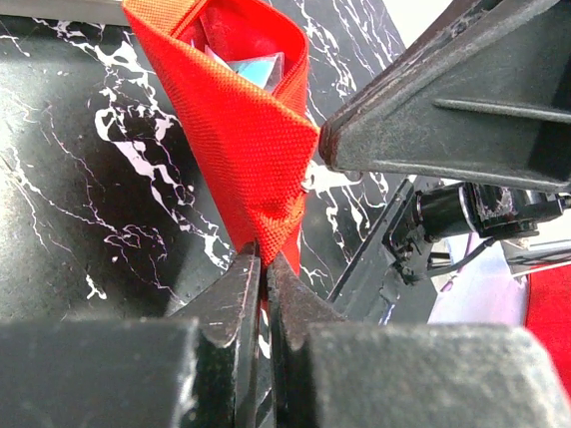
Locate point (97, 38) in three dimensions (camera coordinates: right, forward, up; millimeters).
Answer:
(-118, 238, 111)

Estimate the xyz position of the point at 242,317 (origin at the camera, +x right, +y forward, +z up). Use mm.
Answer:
(-9, 82, -22)

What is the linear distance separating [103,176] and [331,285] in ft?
0.696

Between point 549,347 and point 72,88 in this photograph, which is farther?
point 549,347

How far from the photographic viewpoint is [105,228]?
0.215 metres

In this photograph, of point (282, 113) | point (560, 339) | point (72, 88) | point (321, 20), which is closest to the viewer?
point (282, 113)

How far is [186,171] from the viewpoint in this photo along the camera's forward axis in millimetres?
264

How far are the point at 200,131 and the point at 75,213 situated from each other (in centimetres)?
11.9

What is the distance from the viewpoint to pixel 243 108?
113mm

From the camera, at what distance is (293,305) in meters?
0.090

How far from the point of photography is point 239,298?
94 millimetres

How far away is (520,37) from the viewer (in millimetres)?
117

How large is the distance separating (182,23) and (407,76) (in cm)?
9.2

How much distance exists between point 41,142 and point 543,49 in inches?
8.80

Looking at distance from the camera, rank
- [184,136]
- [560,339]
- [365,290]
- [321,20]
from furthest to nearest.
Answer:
[560,339], [321,20], [365,290], [184,136]

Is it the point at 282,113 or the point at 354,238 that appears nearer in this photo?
the point at 282,113

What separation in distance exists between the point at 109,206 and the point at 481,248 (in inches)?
15.83

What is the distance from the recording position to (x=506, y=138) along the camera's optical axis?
13.1 centimetres

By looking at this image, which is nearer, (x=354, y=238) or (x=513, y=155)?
(x=513, y=155)

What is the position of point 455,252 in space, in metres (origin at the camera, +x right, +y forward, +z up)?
(0.241, 0.565, -0.055)

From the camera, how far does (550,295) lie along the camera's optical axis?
0.726m

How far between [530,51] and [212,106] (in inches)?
3.85

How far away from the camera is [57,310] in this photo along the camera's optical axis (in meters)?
0.189
